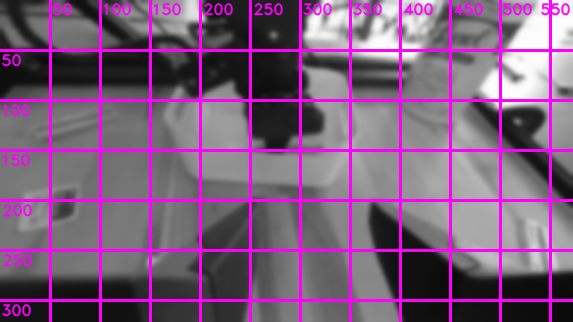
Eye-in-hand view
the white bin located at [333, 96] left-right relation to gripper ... right
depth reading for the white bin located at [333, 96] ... 399 millimeters
